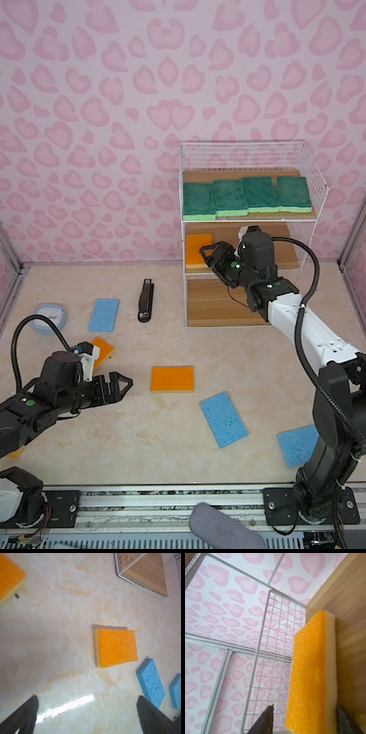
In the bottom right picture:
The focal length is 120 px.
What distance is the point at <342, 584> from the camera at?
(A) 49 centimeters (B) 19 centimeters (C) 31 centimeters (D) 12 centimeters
D

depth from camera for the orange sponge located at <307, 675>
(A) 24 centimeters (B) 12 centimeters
B

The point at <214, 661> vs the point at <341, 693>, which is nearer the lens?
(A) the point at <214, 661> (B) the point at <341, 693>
B

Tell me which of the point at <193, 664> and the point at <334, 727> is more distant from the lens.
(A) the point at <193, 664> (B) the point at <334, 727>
A

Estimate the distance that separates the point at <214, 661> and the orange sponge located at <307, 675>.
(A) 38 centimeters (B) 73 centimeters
B

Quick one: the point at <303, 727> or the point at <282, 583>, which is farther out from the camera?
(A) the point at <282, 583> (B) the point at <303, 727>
A

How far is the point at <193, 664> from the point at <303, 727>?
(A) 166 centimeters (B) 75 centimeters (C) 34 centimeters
B

